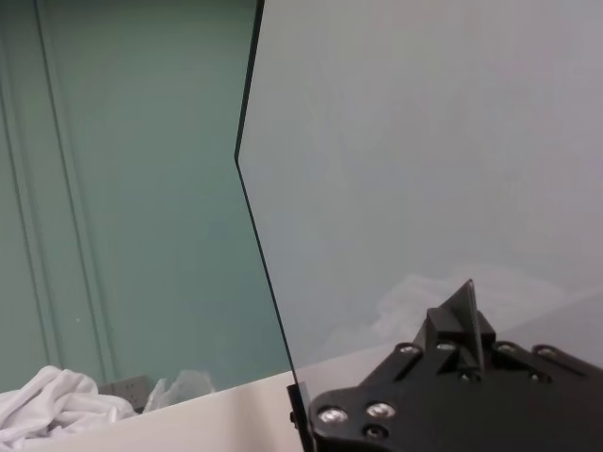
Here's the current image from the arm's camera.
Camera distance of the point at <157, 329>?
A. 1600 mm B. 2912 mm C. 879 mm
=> A
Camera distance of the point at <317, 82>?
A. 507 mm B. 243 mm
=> A
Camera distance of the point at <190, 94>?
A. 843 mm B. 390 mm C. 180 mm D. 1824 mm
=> D
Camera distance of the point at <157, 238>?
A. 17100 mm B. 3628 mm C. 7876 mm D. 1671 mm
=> D
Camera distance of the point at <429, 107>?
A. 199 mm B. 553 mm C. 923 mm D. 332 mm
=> D
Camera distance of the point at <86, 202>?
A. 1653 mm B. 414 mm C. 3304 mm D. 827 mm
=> A
